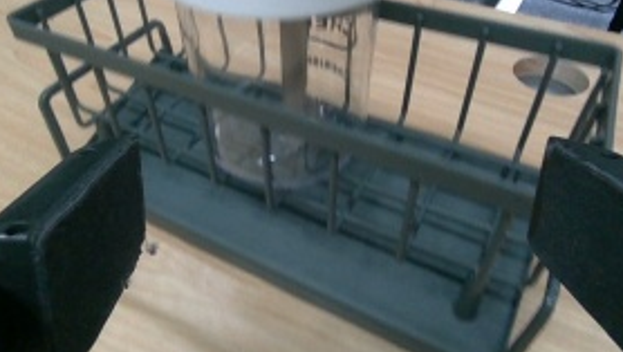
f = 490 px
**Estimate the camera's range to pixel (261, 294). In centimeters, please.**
22.3 centimeters

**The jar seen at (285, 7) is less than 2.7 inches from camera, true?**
No

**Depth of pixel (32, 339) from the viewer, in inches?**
2.5 inches

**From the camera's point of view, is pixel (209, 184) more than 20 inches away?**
No

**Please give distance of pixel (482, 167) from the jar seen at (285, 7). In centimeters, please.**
13.1 centimeters

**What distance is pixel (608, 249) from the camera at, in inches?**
3.0 inches

